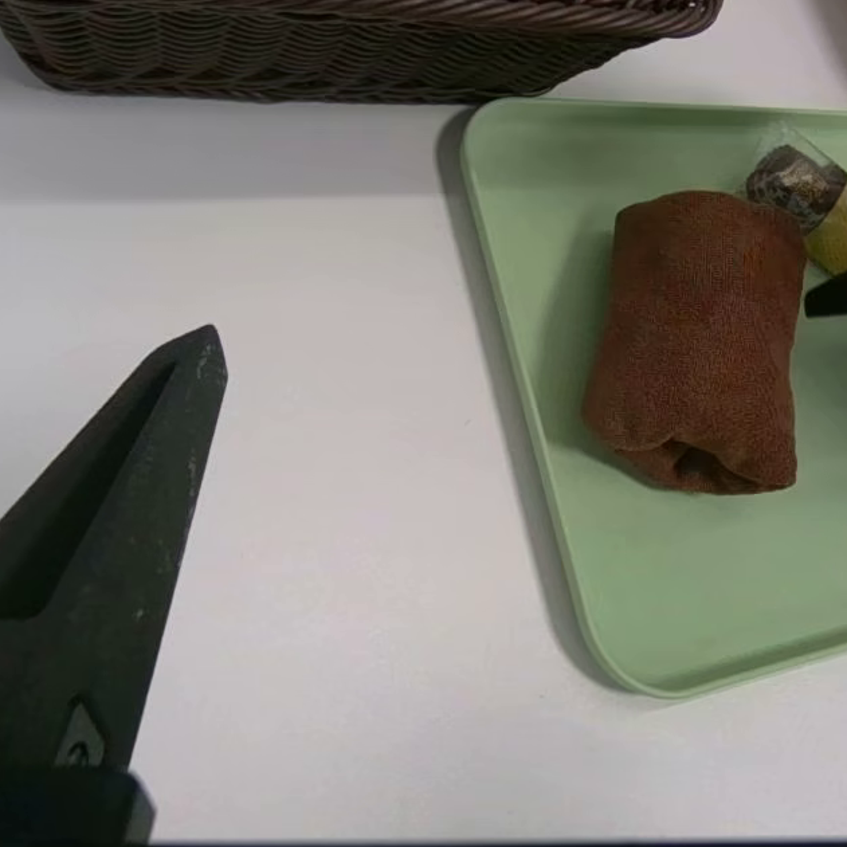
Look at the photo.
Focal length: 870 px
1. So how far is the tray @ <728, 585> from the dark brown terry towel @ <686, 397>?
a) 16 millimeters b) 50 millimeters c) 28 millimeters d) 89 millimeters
d) 89 millimeters
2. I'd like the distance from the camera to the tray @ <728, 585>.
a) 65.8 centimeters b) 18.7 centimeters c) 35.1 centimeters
c) 35.1 centimeters
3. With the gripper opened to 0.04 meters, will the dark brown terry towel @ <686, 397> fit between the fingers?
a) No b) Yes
a) No
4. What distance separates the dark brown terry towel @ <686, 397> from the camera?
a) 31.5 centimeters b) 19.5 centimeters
a) 31.5 centimeters
